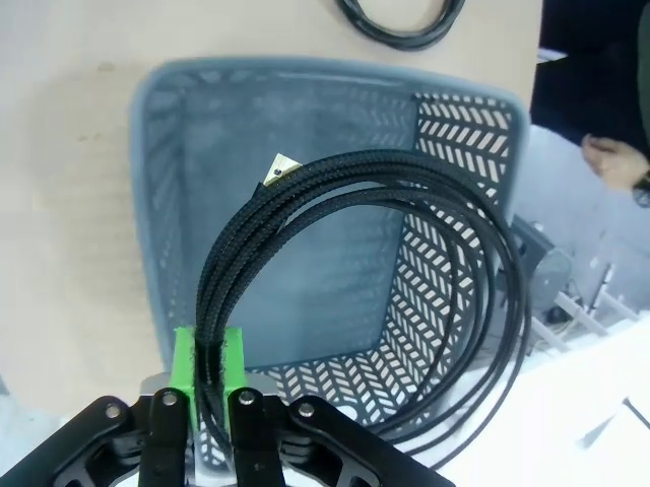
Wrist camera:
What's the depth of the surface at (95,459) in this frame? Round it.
About 0.07 metres.

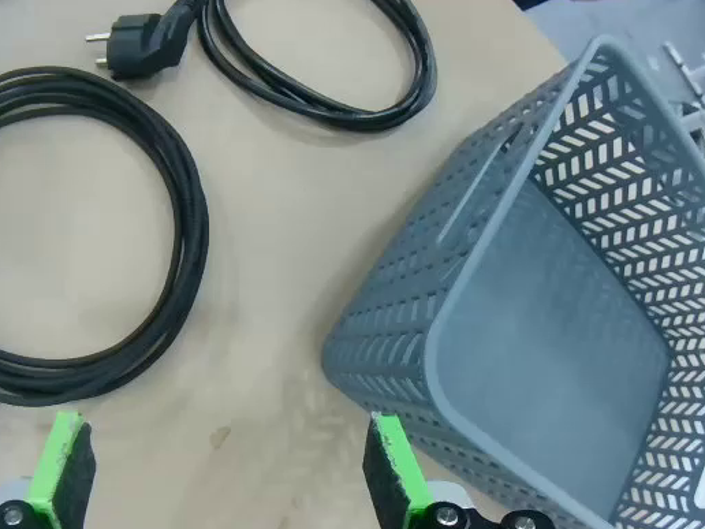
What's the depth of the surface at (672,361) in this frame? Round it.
About 0.38 metres.

